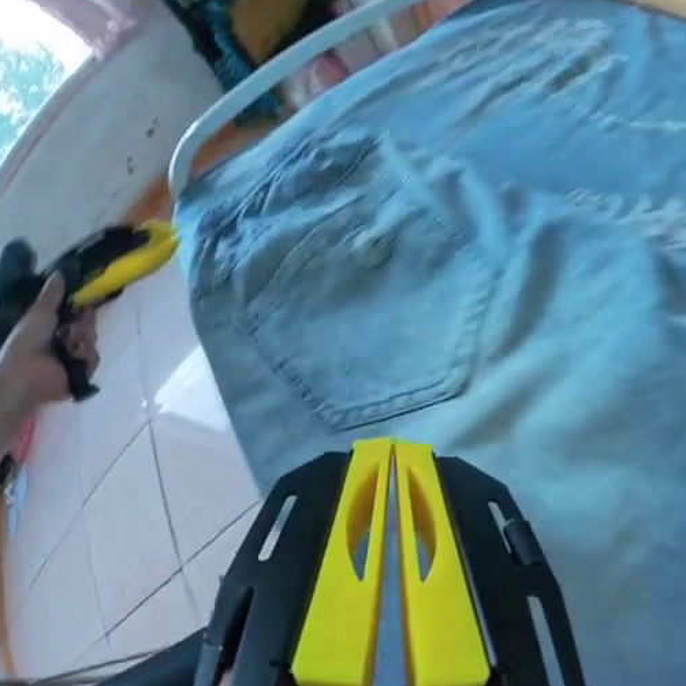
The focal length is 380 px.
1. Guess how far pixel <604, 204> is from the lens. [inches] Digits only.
10.2
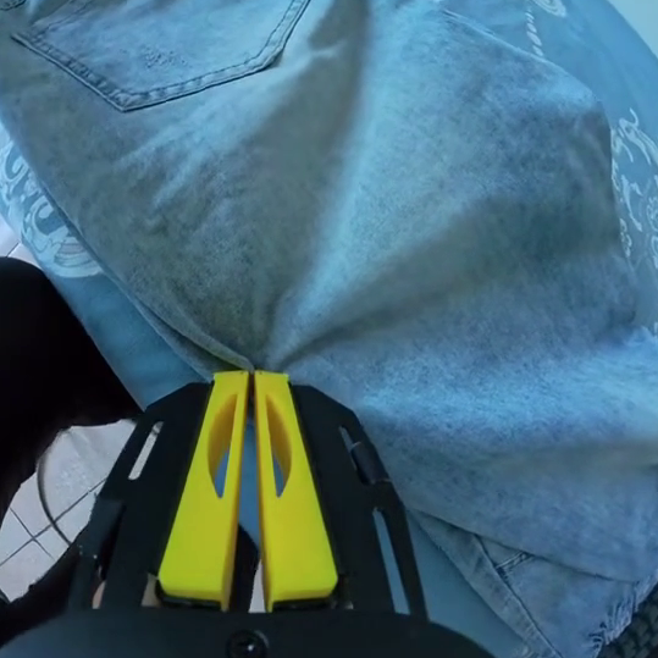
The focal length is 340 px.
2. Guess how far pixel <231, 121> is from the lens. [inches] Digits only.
7.1
